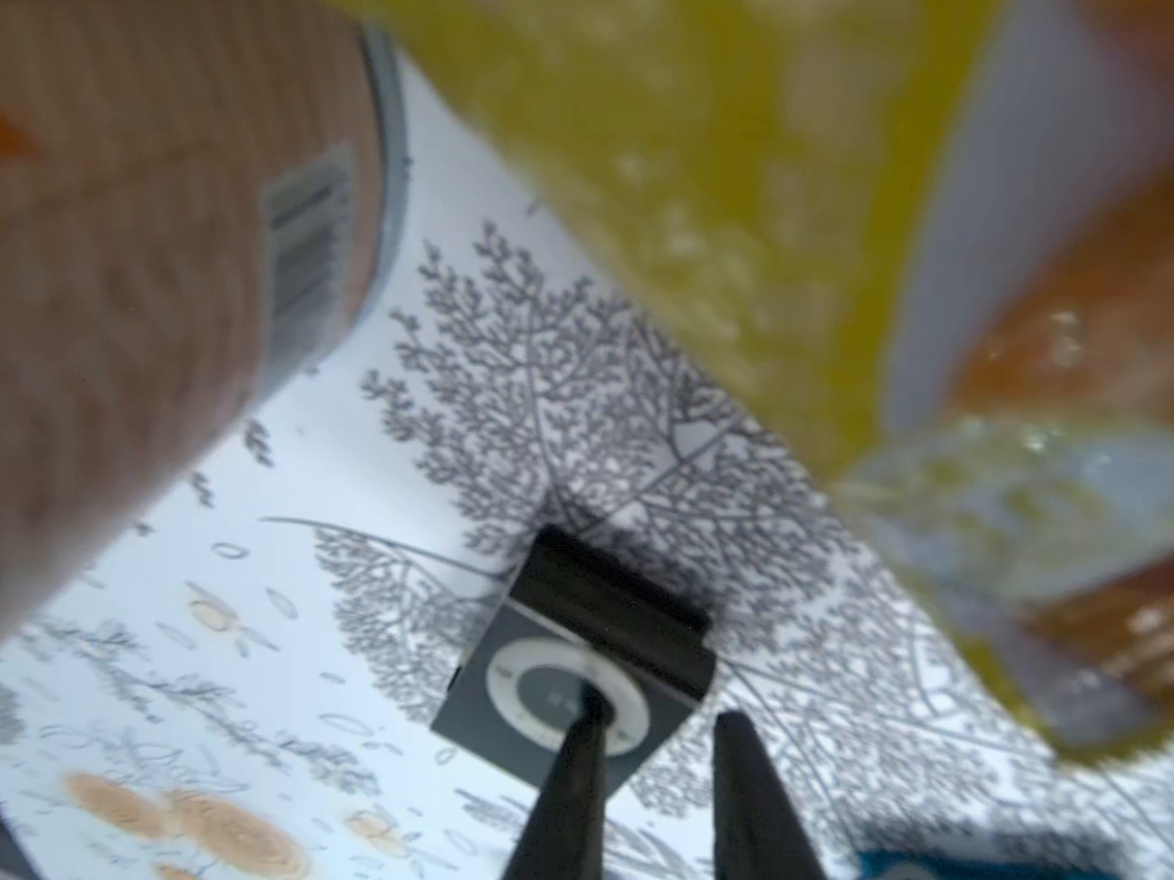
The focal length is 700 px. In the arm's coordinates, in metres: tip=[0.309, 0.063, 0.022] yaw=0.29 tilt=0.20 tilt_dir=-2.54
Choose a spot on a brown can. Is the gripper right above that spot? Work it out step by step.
Brown can: pixel (23, 179)
Spot straight below the gripper: (651, 744)
Gap right in the image ≈ -0.029 m
Gap up in the image ≈ 0.081 m
Image right, in the arm's axes = (cos(yaw), sin(yaw)) = (cos(0.29), sin(0.29)) = (0.958, 0.286)
Image up, in the arm's axes = (-sin(yaw), cos(yaw)) = (-0.286, 0.958)
Move = gap right · image right + gap up · image up = -0.029 · (0.958, 0.286) + 0.081 · (-0.286, 0.958) = (-0.051, 0.069) m
Target = tip + move = (0.309, 0.063) + (-0.051, 0.069) = (0.258, 0.132) m
Distance to move = √((-0.051)² + 0.069²) = 0.086 m
Lined up (within 0.02 m)? 0.086 ≥ 0.02, so no
